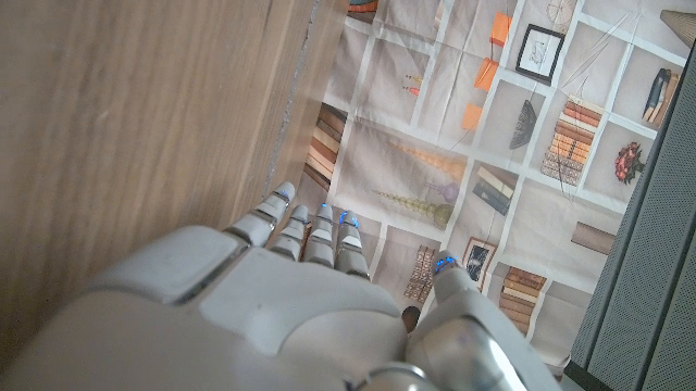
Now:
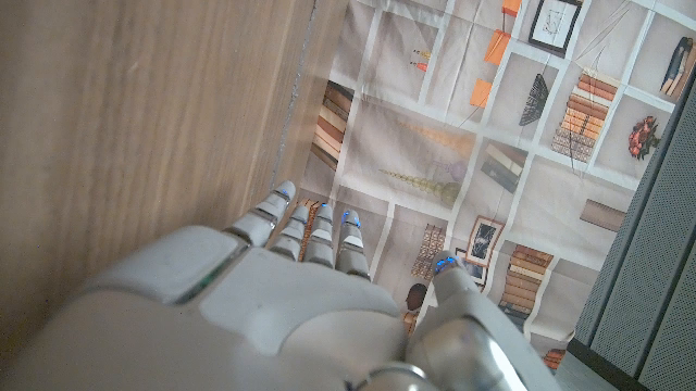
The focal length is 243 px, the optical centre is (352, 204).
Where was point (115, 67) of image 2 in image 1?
[81, 119]
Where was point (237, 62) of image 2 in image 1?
[222, 97]
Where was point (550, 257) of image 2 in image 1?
[543, 280]
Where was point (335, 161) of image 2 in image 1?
[328, 181]
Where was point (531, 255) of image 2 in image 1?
[524, 278]
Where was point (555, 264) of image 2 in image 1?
[548, 287]
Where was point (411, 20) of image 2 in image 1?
[403, 47]
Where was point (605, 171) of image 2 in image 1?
[593, 194]
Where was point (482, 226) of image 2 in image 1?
[475, 248]
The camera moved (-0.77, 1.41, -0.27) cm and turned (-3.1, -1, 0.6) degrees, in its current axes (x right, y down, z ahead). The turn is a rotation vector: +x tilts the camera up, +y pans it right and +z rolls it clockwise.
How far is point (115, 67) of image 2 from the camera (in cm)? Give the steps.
In image 1: (81, 119)
Lens distortion: small, but non-square pixels can throw off triangulation
Estimated depth ≈ 8.6 cm
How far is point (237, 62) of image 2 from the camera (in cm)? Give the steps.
In image 1: (222, 97)
Lens distortion: small, but non-square pixels can throw off triangulation
Estimated depth ≈ 16.3 cm
